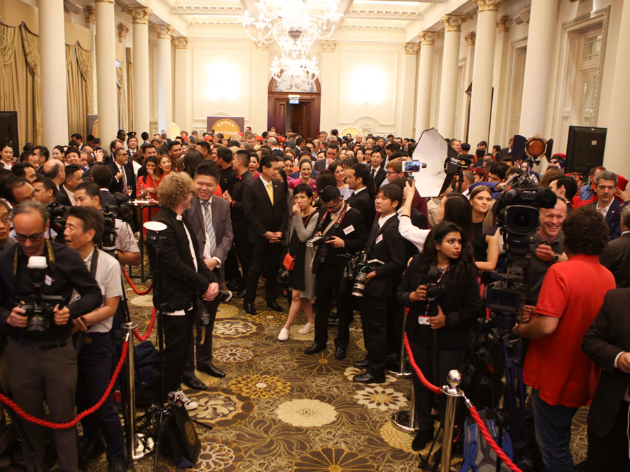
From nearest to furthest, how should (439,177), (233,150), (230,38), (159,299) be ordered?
(159,299)
(439,177)
(233,150)
(230,38)

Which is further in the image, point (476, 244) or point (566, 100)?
point (566, 100)

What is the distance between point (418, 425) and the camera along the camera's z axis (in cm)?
383

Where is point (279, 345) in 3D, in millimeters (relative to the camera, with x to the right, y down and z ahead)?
(-357, 1098, 5418)

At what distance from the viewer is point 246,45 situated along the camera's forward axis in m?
23.7

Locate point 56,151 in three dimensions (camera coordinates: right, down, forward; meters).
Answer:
(-4.11, -1.35, 8.40)

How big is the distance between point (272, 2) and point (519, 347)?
40.6ft

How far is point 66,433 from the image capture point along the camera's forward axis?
2937 mm

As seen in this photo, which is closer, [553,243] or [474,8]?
[553,243]

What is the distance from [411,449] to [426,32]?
1946 centimetres

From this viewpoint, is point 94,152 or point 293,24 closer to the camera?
point 94,152

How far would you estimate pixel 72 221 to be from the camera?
10.2 ft

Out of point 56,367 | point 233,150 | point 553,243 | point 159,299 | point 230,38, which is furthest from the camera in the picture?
point 230,38

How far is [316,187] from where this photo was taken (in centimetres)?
706

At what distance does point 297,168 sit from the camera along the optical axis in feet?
30.5

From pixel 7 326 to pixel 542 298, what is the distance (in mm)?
2846

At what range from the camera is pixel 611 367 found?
2649 mm

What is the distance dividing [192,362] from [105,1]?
11298 mm

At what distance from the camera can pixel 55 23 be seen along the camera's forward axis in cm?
971

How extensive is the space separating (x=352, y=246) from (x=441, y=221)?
1120mm

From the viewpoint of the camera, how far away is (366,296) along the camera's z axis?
4.54m

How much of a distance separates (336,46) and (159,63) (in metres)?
8.08

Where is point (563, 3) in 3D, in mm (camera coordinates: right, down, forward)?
(5660, -5336, 12825)
